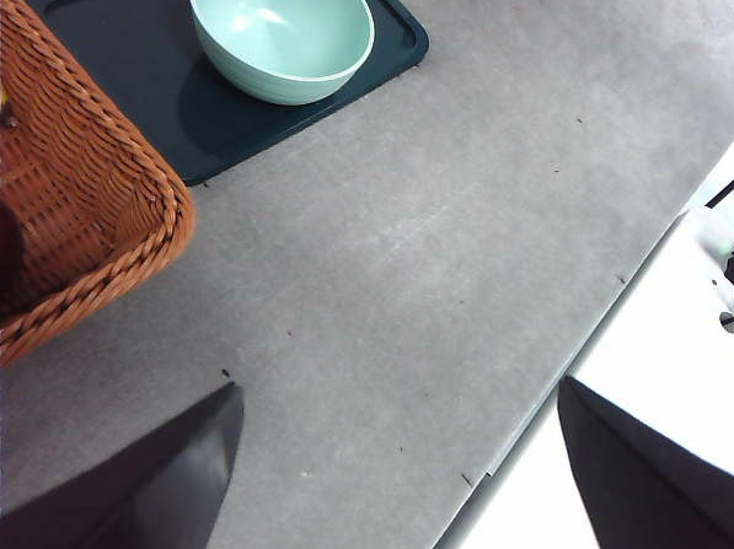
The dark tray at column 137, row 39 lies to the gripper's left.
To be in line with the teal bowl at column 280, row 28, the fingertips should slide 9.4 centimeters left.
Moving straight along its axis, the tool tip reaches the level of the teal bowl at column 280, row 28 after 35.8 centimeters.
